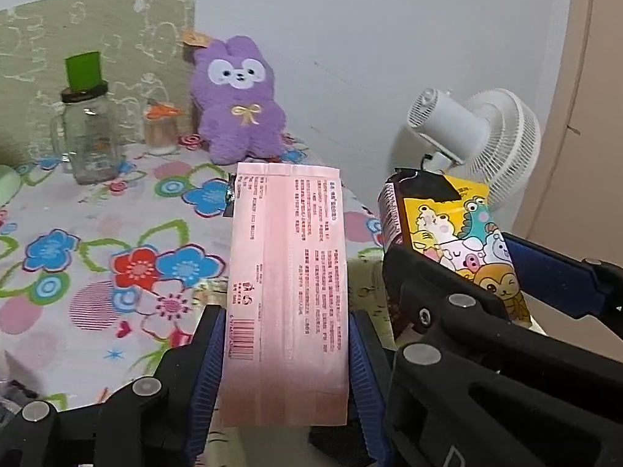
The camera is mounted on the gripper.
In OpenGL-style texture coordinates with v = 0 at the bottom of the image, which has the greater v, the purple plush bunny or the long pink tissue pack?
the purple plush bunny
Would the purple plush bunny have a smaller row number than the long pink tissue pack in an image array where row 0 is the top?
yes
In a re-render with exponential distance fog, which would show stronger contrast, the long pink tissue pack or the purple plush bunny?
the long pink tissue pack
